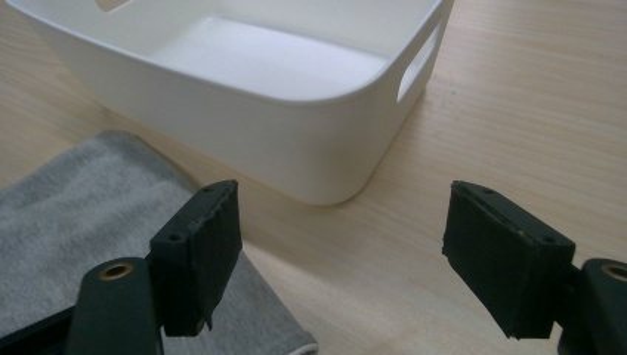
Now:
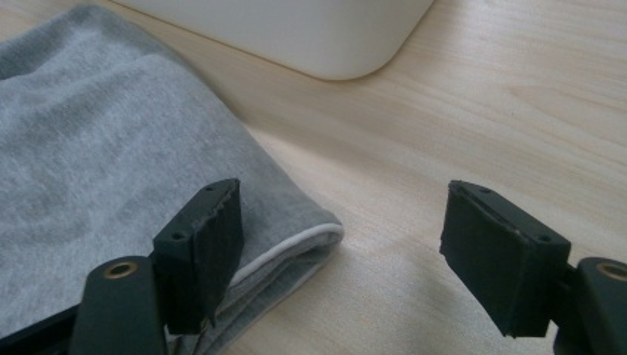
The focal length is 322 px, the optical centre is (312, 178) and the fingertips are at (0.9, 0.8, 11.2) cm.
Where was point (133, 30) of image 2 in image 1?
[149, 155]
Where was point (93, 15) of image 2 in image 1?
[115, 140]
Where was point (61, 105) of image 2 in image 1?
[92, 233]
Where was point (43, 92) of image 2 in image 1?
[74, 214]
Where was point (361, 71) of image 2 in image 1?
[339, 198]
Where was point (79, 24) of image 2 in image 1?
[103, 148]
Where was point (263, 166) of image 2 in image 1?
[256, 288]
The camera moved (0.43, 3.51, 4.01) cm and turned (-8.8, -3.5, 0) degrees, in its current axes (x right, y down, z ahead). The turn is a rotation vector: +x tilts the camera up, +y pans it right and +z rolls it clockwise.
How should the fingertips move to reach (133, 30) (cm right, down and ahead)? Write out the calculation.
In image 1: (149, 155)
Lens distortion: small
Without the rotation = (149, 155) rotated by (8.8, 3.5, 0) degrees = (170, 106)
Shift in y = 106 - 30 = 76 px
Pixels from centre = 106 - 178 = -72 px
Depth = (focal length * move down - pixels from centre * move ahead) / shift = (322 * 3.51 - (-72) * 4.01) / 76 = (1130.22 - (-288.72)) / 76 = 1418.94 / 76 = 18.7 cm
Right of the camera = (x - centre x) * depth / focal length = (133 - 312) * 18.7 / 322 = -10.4 cm
Down from the camera = (y - centre y) * depth / focal length = (30 - 178) * 18.7 / 322 = -8.6 cm
From the fingertips = (right, down, depth) - fingertips = (-10.4, -8.6, 18.7) - (0.9, 0.8, 11.2) = (-11.3, -9.4, 7.5) cm
Would closing now pinch that exact spot? no
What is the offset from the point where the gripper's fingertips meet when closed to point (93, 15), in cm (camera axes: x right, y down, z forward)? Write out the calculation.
In image 1: (115, 140)
Lens distortion: small
Without the rotation = (115, 140) rotated by (8.8, 3.5, 0) degrees = (136, 91)
Shift in y = 91 - 15 = 76 px
Pixels from centre = 91 - 178 = -87 px
Depth = (focal length * move down - pixels from centre * move ahead) / shift = (322 * 3.51 - (-87) * 4.01) / 76 = (1130.22 - (-348.87)) / 76 = 1479.09 / 76 = 19.5 cm
Right of the camera ≈ -13.4 cm
Down from the camera ≈ -10.0 cm
From the fingertips = (right, down, depth) - fingertips = (-13.4, -10.0, 19.5) - (0.9, 0.8, 11.2) = (-14.3, -10.8, 8.3) cm
Would closing now pinch that exact spot? no
